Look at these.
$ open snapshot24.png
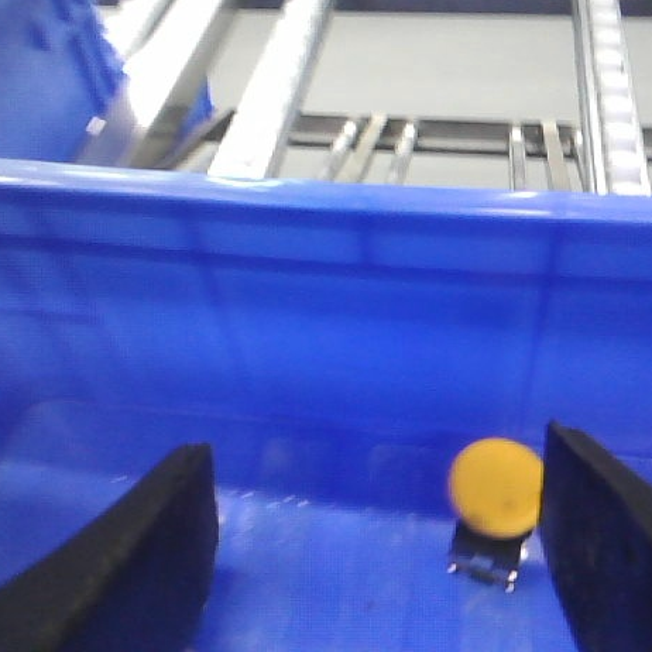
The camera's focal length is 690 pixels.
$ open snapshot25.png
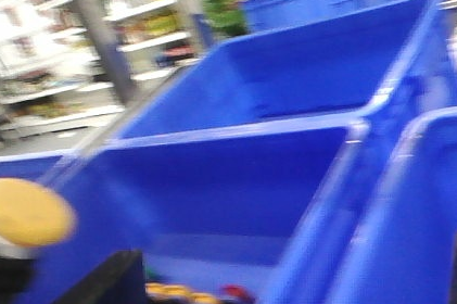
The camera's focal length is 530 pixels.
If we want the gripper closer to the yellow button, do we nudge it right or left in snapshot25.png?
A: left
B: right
A: left
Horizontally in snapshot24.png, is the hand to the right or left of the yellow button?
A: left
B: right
A: left
